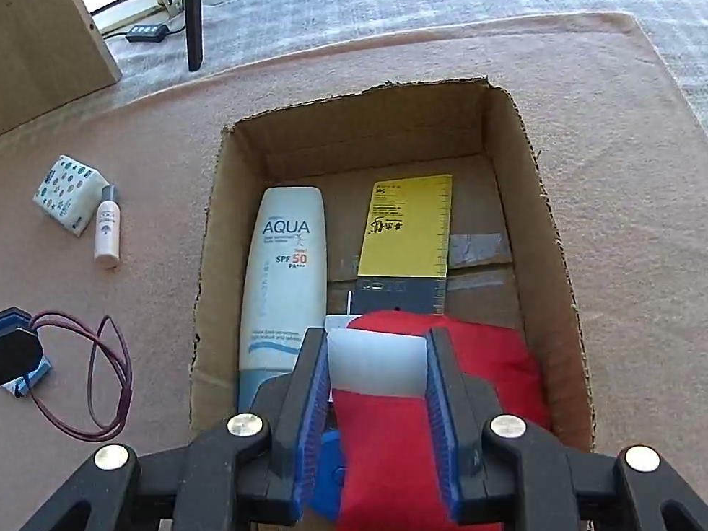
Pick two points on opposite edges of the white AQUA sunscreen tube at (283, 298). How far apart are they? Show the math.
Actual size ≈ 4.4 cm
Endpoints: (243, 297), (326, 301)
Size in the image = √((326 - 243)² + (301 - 297)²) = 83 px
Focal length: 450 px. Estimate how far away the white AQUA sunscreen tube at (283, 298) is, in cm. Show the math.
Distance = focal length · actual size / size in the image = 450 · 4.4 / 83 = 23.9 cm
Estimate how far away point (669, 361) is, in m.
0.198
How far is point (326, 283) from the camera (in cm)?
25.1
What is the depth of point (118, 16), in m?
0.460
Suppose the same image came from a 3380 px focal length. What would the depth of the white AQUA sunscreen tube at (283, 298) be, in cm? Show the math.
Distance = focal length · actual size / size in the image = 3380 · 4.4 / 83 = 179.2 cm
